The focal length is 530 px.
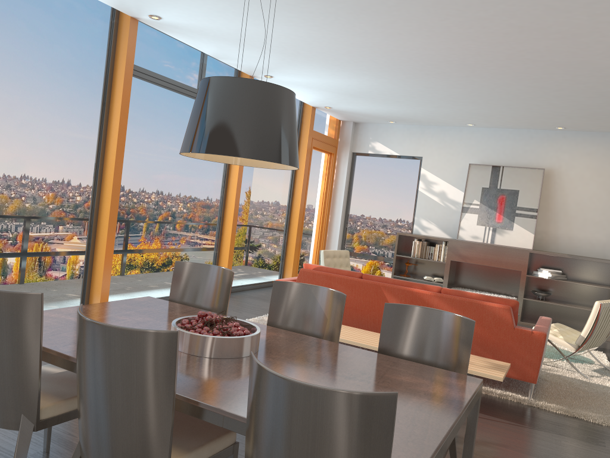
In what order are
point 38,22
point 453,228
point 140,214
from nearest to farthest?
point 38,22 → point 140,214 → point 453,228

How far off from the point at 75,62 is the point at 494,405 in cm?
493

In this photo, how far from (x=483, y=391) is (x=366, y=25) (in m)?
3.44

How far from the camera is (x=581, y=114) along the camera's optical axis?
7333 millimetres

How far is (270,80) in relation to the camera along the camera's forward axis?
7.54 m

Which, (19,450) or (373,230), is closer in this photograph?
(19,450)

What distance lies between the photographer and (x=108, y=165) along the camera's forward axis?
553cm

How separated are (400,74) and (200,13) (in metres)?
2.56

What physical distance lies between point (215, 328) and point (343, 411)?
1.23m

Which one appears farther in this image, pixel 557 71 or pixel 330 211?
pixel 330 211

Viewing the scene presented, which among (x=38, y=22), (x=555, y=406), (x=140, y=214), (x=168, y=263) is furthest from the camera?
(x=168, y=263)

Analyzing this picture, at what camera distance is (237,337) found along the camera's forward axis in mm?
2382

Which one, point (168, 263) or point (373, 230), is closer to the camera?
point (168, 263)

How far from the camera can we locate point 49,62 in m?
4.91

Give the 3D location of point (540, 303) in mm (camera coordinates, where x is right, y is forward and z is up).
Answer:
(3820, 8586, -1280)

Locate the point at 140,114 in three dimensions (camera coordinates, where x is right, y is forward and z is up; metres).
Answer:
(-1.86, 5.98, 1.24)

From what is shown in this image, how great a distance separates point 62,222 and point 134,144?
1.23 metres

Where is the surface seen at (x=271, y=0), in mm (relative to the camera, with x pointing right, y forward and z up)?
(-285, 4551, 1923)

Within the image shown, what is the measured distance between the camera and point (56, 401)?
2.25 m

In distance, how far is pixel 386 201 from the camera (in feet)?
33.0

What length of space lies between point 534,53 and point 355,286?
2.83 m

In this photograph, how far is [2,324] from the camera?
81.5 inches

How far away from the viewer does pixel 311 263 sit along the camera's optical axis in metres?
10.1
